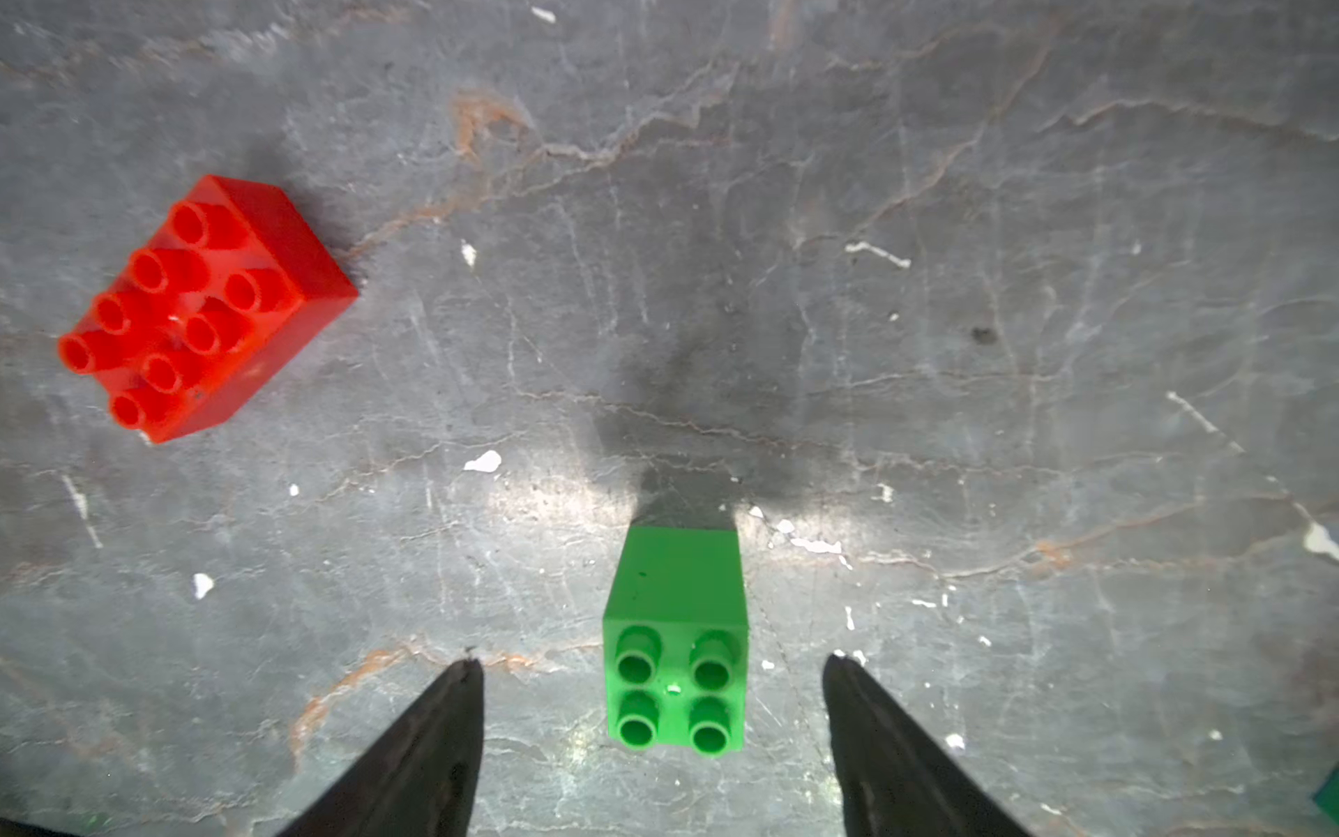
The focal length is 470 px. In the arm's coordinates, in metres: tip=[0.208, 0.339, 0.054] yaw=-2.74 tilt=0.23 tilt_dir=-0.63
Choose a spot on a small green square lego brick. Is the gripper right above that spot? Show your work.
Small green square lego brick: at (675, 651)
Where the gripper would land: (662, 663)
Offset right in the image ≈ 0.003 m
Offset up in the image ≈ 0.001 m
Image right, in the arm's axes = (cos(yaw), sin(yaw)) = (cos(-2.74), sin(-2.74)) = (-0.920, -0.391)
Image up, in the arm's axes = (-sin(yaw), cos(yaw)) = (0.391, -0.920)
Move = offset right × image right + offset up × image up = 0.003 × (-0.920, -0.391) + 0.001 × (0.391, -0.920) = (-0.002, -0.002) m
Target = tip + move = (0.208, 0.339) + (-0.002, -0.002) = (0.206, 0.337) m
Distance to move = √((-0.002)² + (-0.002)²) = 0.003 m
Lined up (within 0.02 m)? 0.003 < 0.02, so yes
